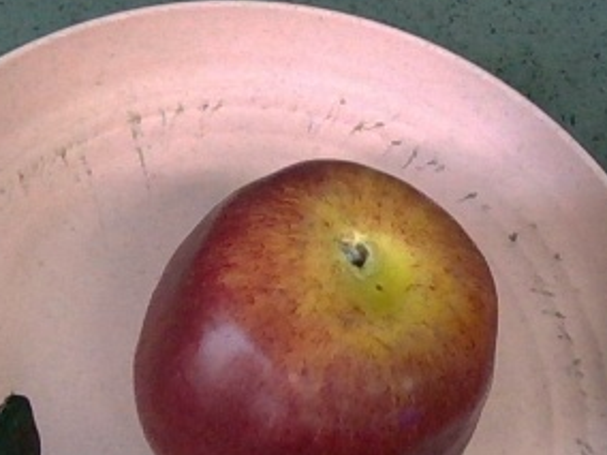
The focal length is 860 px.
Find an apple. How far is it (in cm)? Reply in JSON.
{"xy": [319, 342], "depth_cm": 15.5}
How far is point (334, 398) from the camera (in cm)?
15.3
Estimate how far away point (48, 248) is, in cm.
23.7
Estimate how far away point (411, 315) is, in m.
0.162
